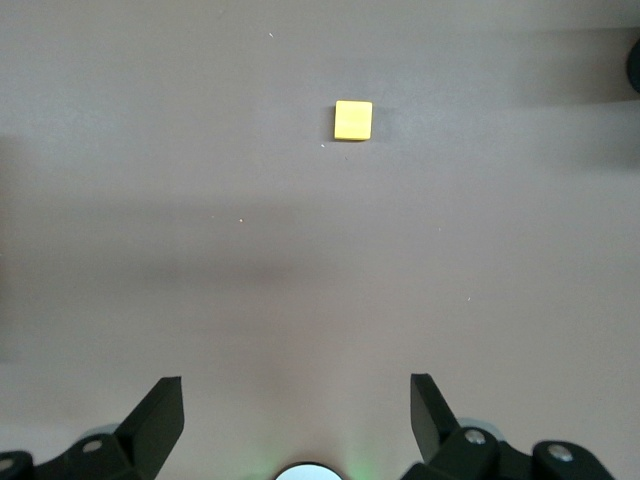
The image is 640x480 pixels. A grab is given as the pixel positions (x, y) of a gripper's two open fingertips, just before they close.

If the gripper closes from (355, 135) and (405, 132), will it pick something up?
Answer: No

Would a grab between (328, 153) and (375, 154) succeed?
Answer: No

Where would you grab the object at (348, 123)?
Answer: [[328, 122], [376, 122]]

